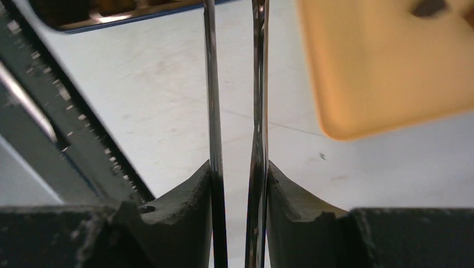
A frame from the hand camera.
To reach the yellow tray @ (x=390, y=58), the hand has to go right.
The forward distance from the fingertips along the gripper's pointing direction to the yellow tray is 14.4 centimetres.
